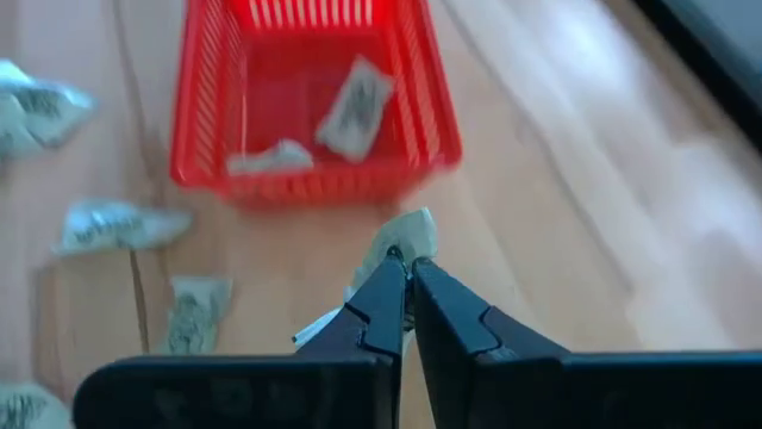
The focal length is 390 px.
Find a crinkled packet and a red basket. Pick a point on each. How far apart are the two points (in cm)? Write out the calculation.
Crinkled packet: at (107, 224), depth ~ 18.4 cm
Red basket: at (270, 49), depth ~ 24.0 cm
Gap across the image ~ 12.4 cm
Depth gap = 24.0 - 18.4 = 5.6 cm
Distance = sqrt(gap across the image**2 + depth gap**2) = sqrt(12.4**2 + 5.6**2) = 13.6 cm
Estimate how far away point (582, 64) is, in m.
0.26
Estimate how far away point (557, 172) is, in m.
0.22
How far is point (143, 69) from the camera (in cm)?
23.0
